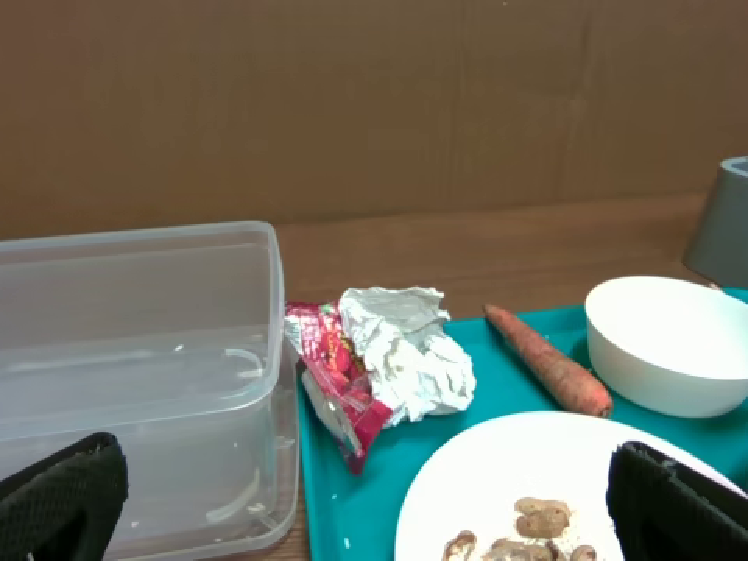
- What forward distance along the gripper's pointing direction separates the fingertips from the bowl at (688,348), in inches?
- About 9.3 in along the axis.
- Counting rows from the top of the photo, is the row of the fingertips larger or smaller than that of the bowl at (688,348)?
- The row number is larger for the fingertips.
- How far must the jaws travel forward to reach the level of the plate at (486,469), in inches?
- The plate at (486,469) is 5.3 in ahead.
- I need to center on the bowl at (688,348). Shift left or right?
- Looks like right.
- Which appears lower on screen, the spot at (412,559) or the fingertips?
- The spot at (412,559) is lower in the image.
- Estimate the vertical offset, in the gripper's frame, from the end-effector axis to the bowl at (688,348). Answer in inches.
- Shift 5.2 in down.
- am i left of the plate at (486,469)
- Yes
